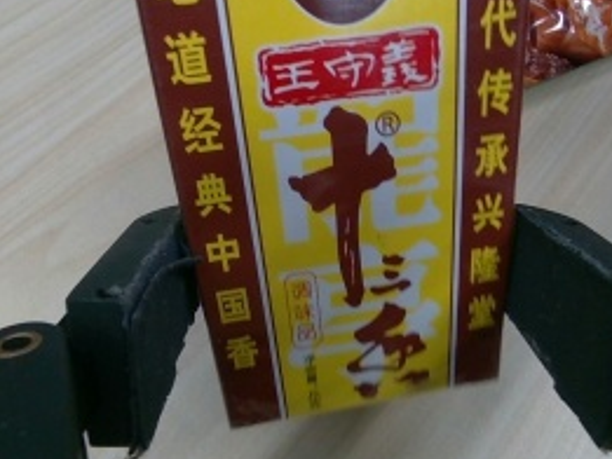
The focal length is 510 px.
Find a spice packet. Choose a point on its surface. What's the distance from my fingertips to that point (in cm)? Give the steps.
Where the fingertips would meet: at (350, 242), depth ≈ 11.4 cm
Spice packet: at (327, 29), depth ≈ 7.4 cm
Forward = object depth - fingertip depth = 7.4 - 11.4 = -4.0 cm
Right of the fingertips ≈ -0.7 cm
Down from the fingertips ≈ -3.4 cm
Distance = √(forward² + right² + down²) = √((-4.0)² + (-0.7)² + (-3.4)²) = 5.3 cm
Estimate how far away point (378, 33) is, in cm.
7.5
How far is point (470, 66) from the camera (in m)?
0.08
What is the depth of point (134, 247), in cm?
8.2
